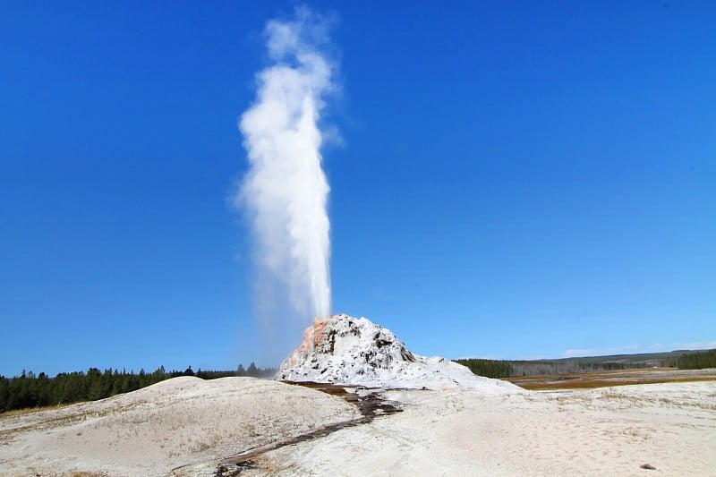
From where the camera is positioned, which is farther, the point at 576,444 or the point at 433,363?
the point at 433,363

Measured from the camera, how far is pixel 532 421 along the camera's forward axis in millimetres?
28875

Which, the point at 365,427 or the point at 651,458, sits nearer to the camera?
the point at 651,458

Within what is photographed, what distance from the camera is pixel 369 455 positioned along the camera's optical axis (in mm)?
24406

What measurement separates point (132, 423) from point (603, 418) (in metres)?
33.0

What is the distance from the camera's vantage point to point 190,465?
83.6 feet

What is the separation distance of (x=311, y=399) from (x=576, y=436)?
2982 centimetres

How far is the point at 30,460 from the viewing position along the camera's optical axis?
89.3 feet

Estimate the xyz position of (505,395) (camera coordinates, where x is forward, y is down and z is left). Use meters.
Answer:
(47.72, 15.90, -14.95)

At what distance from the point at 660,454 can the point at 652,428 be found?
5.73 m

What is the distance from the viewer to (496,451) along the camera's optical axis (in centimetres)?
2220

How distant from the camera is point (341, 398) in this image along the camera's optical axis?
51.6 metres

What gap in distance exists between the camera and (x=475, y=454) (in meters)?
22.2

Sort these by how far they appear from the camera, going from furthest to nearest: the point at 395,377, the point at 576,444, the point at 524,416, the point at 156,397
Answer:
the point at 395,377
the point at 156,397
the point at 524,416
the point at 576,444

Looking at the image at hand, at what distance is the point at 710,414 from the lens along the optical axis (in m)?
30.4

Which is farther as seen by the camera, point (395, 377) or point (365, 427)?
point (395, 377)

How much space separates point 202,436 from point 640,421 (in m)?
27.1

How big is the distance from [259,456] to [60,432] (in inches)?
712

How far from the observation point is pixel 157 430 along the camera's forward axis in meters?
33.8

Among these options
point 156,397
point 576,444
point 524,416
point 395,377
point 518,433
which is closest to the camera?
point 576,444

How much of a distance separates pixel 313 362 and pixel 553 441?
56.7 meters

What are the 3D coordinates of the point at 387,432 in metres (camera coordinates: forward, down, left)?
(30.75, 12.71, -1.90)

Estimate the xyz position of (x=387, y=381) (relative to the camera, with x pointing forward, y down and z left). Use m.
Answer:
(65.31, 19.90, -4.17)
